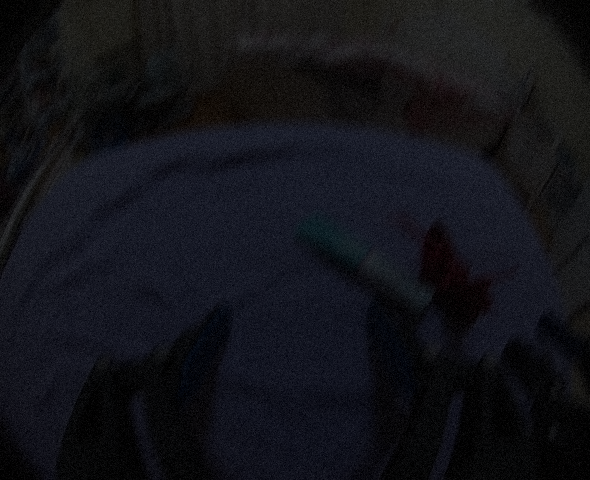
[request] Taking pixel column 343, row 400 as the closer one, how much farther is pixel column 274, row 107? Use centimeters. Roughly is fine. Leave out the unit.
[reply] 98
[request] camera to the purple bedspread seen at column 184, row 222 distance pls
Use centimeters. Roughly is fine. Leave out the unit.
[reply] 16
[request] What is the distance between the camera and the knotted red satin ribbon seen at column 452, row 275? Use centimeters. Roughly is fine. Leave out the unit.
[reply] 11
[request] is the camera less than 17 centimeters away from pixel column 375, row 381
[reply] yes
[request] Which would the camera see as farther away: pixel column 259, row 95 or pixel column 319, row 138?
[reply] pixel column 259, row 95
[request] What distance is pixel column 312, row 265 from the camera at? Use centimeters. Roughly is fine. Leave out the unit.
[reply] 14
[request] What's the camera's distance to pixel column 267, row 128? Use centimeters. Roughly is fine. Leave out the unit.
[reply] 23
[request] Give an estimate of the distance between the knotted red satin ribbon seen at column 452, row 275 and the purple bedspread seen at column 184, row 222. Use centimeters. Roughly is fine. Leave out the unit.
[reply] 19
